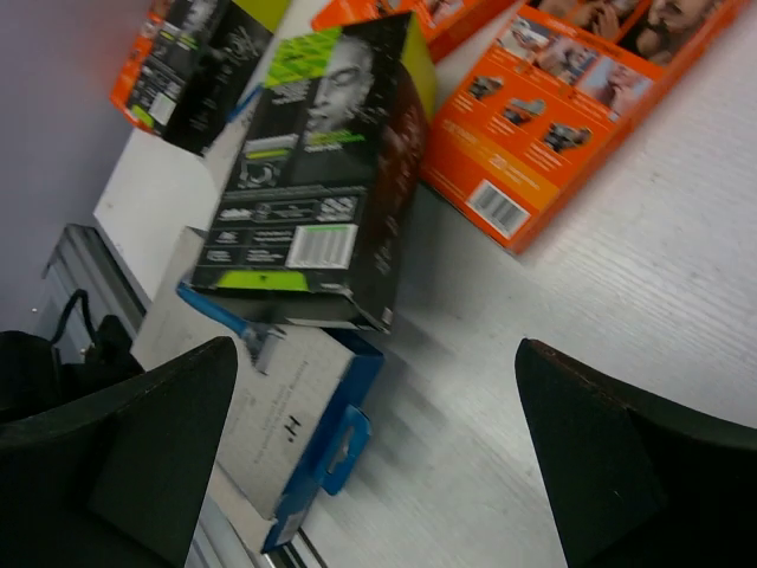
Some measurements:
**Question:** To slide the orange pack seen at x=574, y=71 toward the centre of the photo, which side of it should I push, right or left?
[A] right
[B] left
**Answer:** A

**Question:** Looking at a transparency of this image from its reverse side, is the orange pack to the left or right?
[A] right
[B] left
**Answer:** B

